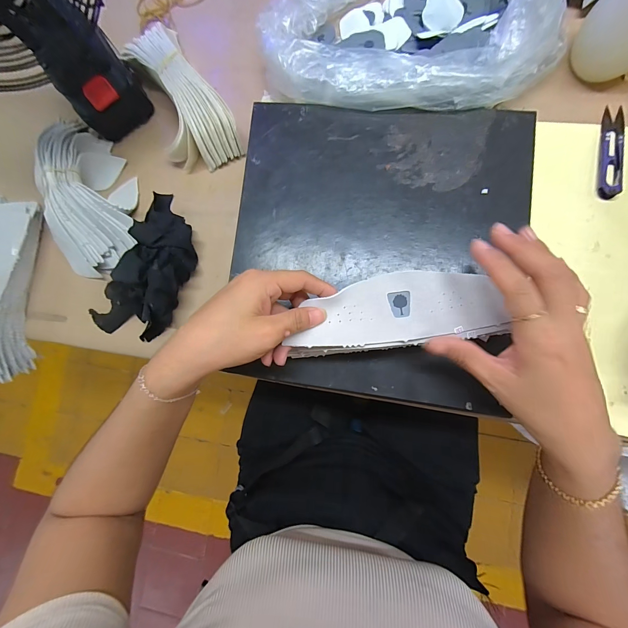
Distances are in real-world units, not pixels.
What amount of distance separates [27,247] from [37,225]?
0.100ft

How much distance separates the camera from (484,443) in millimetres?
468

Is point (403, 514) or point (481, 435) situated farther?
point (481, 435)

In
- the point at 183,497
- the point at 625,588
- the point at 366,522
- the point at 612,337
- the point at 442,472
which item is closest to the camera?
the point at 625,588

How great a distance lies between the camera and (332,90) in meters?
0.313

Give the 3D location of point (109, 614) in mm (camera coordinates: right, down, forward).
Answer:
(-132, 193, 189)

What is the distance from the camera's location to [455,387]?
28.3 cm

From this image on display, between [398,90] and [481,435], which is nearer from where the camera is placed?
[398,90]

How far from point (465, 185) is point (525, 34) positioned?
0.144 meters

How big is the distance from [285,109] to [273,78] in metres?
0.044

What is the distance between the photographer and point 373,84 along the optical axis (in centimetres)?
30.0

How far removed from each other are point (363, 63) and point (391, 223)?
0.545 ft

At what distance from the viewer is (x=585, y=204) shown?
307mm

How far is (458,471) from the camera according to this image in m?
0.454

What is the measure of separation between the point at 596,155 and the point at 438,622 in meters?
0.444

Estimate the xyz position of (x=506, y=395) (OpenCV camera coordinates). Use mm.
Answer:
(139, 59, 212)

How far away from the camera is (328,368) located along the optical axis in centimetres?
29.6

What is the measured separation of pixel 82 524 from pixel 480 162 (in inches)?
19.18

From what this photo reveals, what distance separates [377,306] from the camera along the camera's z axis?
25.2 cm

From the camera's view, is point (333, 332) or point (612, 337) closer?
point (333, 332)

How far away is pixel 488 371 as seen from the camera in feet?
0.708

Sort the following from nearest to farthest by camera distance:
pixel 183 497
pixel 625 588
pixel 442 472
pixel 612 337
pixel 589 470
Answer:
1. pixel 589 470
2. pixel 625 588
3. pixel 612 337
4. pixel 442 472
5. pixel 183 497

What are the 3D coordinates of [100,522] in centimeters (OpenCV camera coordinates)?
(-17.9, 17.5, 24.7)
